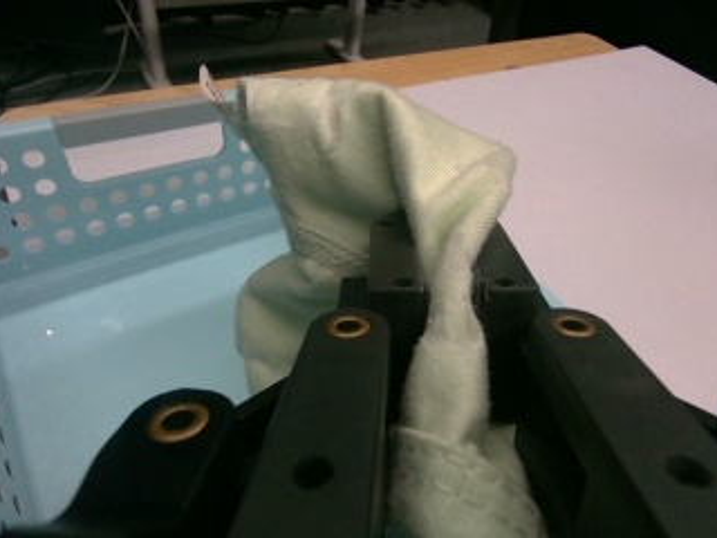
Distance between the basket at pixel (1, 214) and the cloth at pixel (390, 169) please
I get 23 centimetres.

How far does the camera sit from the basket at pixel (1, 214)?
Close to 25 centimetres.

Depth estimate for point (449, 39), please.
Somewhere near 242 centimetres.

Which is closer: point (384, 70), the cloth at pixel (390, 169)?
The cloth at pixel (390, 169) is closer.

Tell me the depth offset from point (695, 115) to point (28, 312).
Approximately -30 centimetres.

